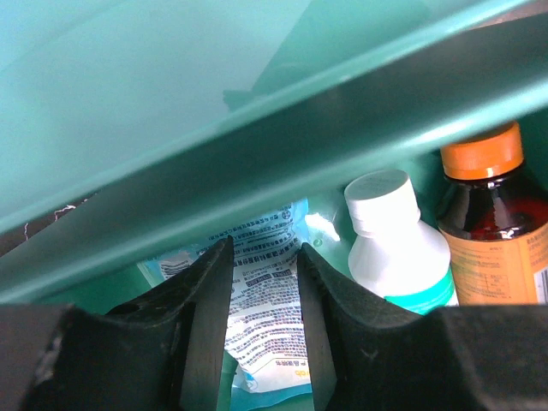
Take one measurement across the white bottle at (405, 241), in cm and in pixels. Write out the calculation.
Physical size ≈ 4.1 cm
Opposite edges: (350, 250), (442, 236)
Size in the image = √((442 - 350)² + (250 - 236)²) = 93 px
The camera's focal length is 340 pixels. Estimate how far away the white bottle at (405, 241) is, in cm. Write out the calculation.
Depth = focal length · physical size / size in the image = 340 · 4.1 / 93 = 15.0 cm
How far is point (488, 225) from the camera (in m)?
0.137
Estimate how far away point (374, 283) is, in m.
0.148
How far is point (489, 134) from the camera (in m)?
0.129
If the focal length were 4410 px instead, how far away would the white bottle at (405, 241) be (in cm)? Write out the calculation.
Depth = focal length · physical size / size in the image = 4410 · 4.1 / 93 = 194.4 cm
